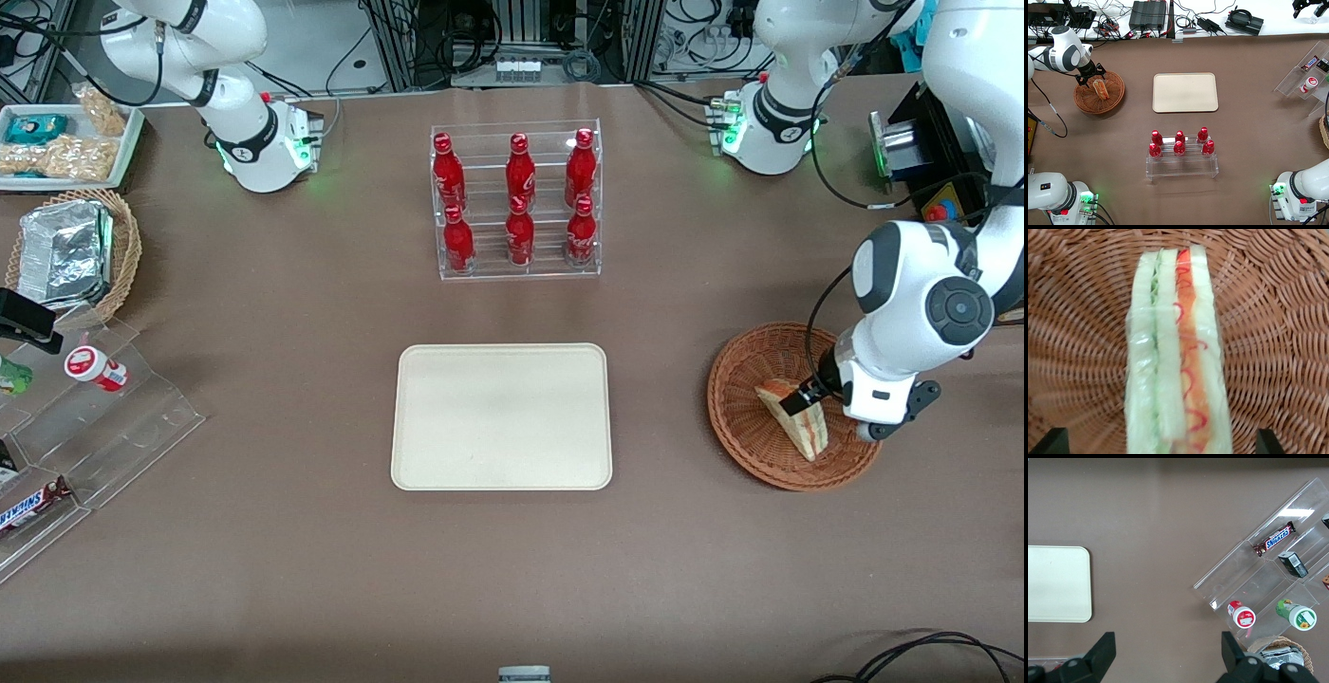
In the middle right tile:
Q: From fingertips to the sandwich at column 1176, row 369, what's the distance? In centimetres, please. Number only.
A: 3.4
